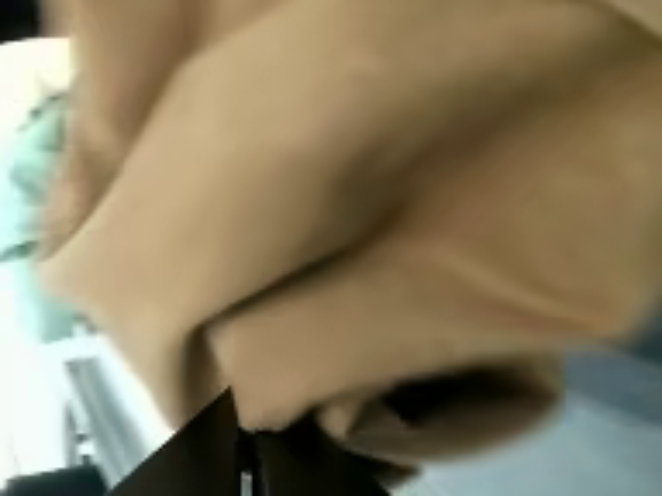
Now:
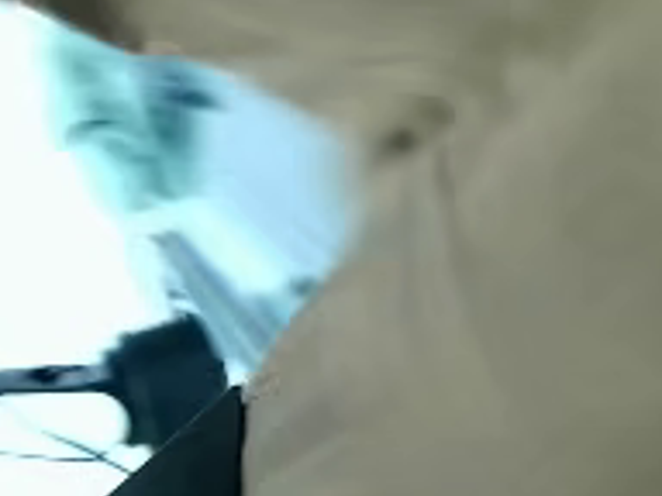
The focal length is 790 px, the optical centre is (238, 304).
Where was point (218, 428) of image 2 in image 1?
on the gripper
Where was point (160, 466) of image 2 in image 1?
on the gripper
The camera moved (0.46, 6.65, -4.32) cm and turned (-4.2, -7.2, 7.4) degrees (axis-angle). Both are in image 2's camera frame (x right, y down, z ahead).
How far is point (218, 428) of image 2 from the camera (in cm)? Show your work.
Same point in image 1: it moves with the camera, so can't triangulate
Depth by eye ≈ 14.4 cm
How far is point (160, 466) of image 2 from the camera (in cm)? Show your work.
Same point in image 1: it moves with the camera, so can't triangulate
Depth by eye ≈ 12.8 cm
